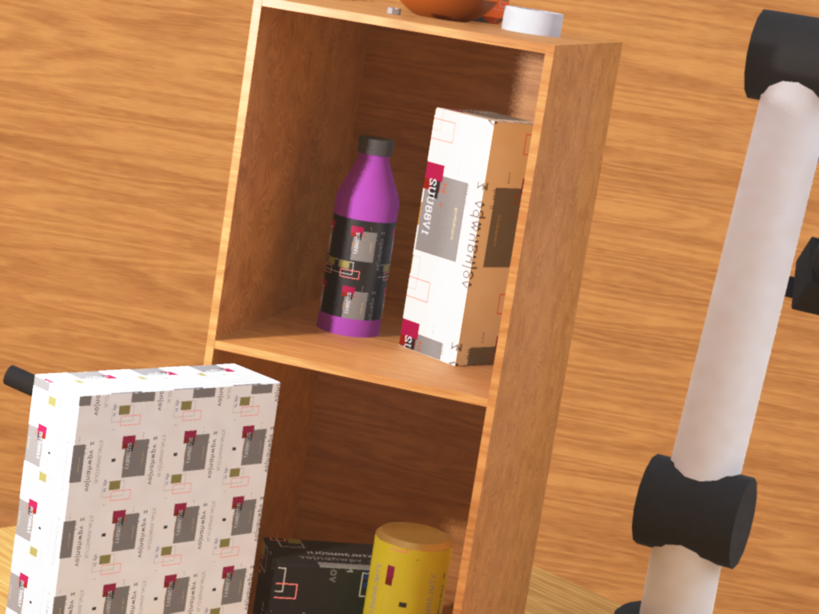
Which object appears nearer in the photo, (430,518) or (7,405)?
(430,518)

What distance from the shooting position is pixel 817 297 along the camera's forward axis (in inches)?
77.67

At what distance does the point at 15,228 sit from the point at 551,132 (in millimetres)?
2952

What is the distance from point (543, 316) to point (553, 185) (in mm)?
128

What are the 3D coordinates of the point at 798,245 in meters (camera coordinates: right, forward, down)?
(0.811, 4.142, -0.129)

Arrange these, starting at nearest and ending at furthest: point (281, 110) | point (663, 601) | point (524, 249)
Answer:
1. point (524, 249)
2. point (281, 110)
3. point (663, 601)

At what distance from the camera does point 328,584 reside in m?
1.700

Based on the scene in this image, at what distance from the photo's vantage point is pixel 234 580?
1.513 m

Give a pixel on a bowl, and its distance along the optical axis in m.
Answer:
(450, 9), 1.623 m

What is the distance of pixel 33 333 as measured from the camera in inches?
171.34

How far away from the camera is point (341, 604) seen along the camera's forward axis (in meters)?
1.707

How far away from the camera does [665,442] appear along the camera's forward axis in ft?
13.916

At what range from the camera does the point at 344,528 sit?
1.895m

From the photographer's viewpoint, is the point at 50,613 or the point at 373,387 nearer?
the point at 50,613

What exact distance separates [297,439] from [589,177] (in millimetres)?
375

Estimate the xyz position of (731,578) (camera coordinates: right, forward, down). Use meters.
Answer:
(0.692, 4.276, 0.584)

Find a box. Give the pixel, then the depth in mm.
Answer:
(465, 235), 1614 mm

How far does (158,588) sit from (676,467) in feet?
1.836

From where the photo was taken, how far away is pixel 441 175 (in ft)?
5.358
